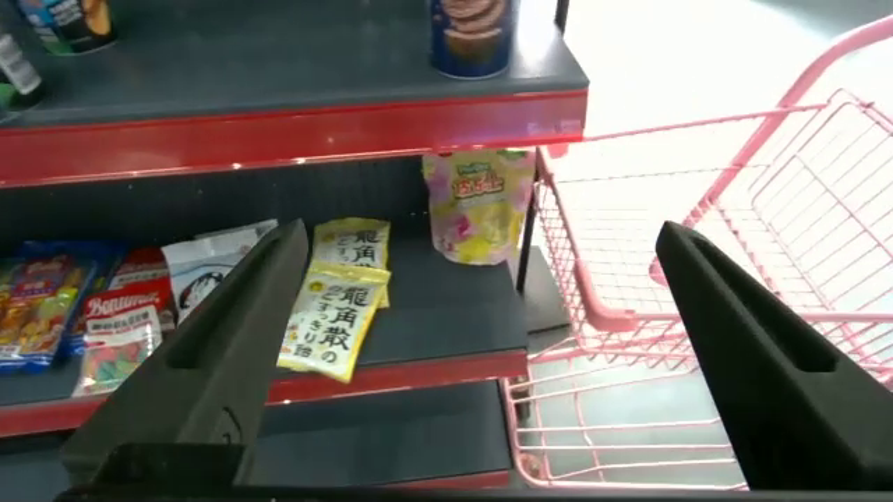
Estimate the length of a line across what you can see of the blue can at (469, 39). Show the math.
Physical size ~ 6.0 cm
Edges: (431, 39), (511, 39)
Size in pixels = 511 - 431 = 80 px
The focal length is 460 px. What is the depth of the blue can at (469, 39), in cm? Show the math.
Distance = focal length * physical size / size in pixels = 460 * 6.0 / 80 = 34.5 cm
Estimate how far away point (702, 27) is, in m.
2.427
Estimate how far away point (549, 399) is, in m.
1.066
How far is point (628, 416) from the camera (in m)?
1.042
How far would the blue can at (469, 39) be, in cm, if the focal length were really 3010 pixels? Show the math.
Distance = focal length * physical size / size in pixels = 3010 * 6.0 / 80 = 225.8 cm
